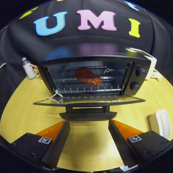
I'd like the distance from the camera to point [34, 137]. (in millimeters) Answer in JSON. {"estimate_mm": 59}
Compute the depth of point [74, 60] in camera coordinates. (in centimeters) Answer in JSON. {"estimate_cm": 18.3}
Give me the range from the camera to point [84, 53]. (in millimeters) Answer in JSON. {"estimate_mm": 187}
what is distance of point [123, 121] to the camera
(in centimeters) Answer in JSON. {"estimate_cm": 21.5}
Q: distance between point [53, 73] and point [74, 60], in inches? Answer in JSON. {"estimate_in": 4.2}
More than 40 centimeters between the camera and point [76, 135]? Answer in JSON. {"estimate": false}
